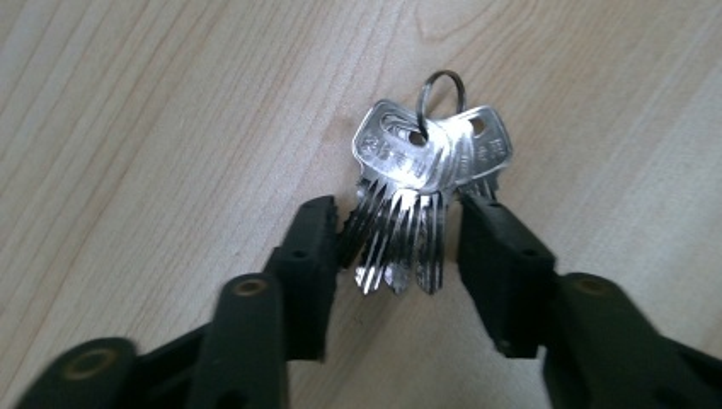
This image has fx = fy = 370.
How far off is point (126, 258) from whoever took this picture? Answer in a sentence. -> I'd estimate 11.6 cm.
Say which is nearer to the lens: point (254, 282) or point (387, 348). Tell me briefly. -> Looks like point (254, 282).
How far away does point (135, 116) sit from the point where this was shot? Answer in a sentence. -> I'd say 11.4 cm.
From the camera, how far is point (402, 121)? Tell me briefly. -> Close to 9.4 cm.
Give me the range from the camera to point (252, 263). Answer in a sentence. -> The camera is 11.4 cm from point (252, 263).
